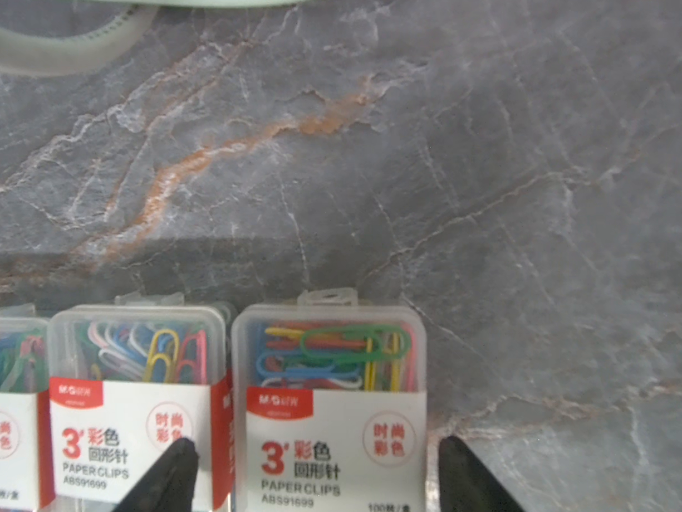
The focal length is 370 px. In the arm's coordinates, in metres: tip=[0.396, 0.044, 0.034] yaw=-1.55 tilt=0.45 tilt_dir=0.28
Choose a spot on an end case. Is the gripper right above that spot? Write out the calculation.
End case: at (329, 366)
Spot straight below the gripper: (319, 450)
Error right in the picture ≈ 0.002 m
Error up in the picture ≈ 0.020 m
Picture right, in the arm's axes = (cos(yaw), sin(yaw)) = (cos(-1.55), sin(-1.55)) = (0.021, -1.000)
Picture up, in the arm's axes = (-sin(yaw), cos(yaw)) = (1.000, 0.021)
Move = error right × picture right + error up × picture up = 0.002 × (0.021, -1.000) + 0.020 × (1.000, 0.021) = (0.020, -0.002) m
Goal = tip + move = (0.396, 0.044) + (0.020, -0.002) = (0.416, 0.042) m
Length of the move = √(0.020² + (-0.002)²) = 0.02010 m
Lined up (within 0.02 m)? 0.02010 ≥ 0.02, so no
